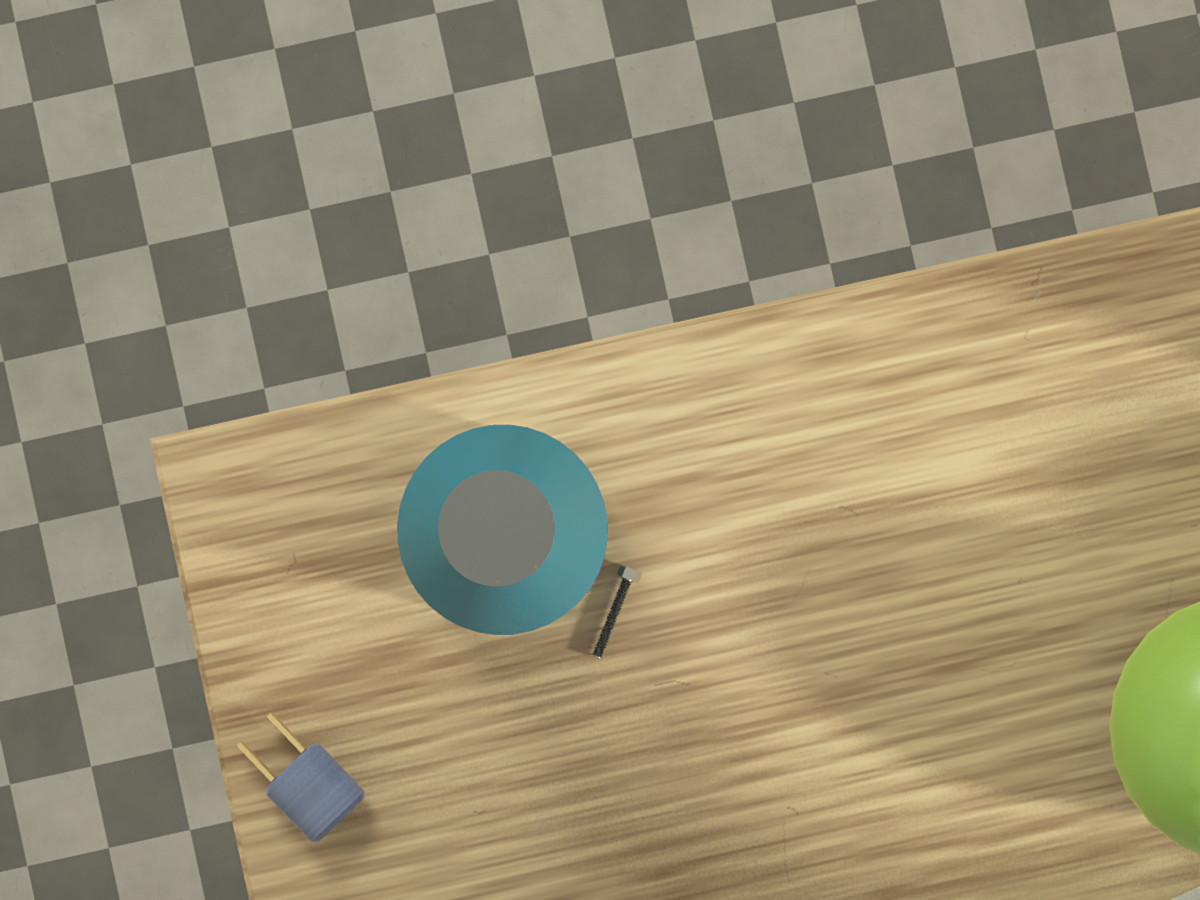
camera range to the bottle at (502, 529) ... 81.2cm.
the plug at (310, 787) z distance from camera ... 95.1cm.
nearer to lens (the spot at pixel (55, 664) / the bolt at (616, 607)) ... The bolt at (616, 607).
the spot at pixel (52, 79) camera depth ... 185.8cm.
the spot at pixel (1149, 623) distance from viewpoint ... 96.9cm.
